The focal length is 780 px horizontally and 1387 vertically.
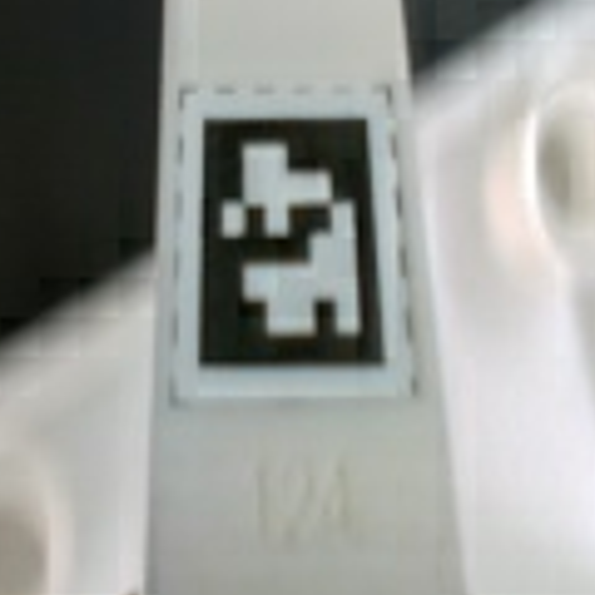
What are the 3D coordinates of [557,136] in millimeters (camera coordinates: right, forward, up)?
(78, 240, 27)

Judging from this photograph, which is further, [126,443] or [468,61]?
[468,61]

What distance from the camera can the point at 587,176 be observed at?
0.796ft

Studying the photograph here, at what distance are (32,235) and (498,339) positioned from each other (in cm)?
13.8

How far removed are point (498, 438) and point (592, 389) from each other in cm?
3.2

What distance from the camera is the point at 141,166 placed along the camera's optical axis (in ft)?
0.73

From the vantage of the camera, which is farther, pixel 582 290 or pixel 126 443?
pixel 582 290

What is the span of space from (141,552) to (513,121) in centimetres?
13.1

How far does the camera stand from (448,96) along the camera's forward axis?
0.24 meters

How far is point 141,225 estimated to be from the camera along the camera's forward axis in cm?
22.3

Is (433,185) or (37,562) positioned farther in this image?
(433,185)

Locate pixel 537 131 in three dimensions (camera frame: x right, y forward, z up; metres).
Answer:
(0.072, 0.240, 0.028)

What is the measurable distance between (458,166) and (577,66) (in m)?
0.04

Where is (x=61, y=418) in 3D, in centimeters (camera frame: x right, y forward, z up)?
(-6.6, 21.6, -1.9)

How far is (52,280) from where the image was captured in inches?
8.56

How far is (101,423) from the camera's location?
0.715 ft

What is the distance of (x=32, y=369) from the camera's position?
0.704ft

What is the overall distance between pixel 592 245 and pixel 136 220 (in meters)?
0.14

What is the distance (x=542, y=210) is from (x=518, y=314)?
0.02 metres

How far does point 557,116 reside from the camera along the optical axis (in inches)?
9.39

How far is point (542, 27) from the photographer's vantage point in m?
0.25
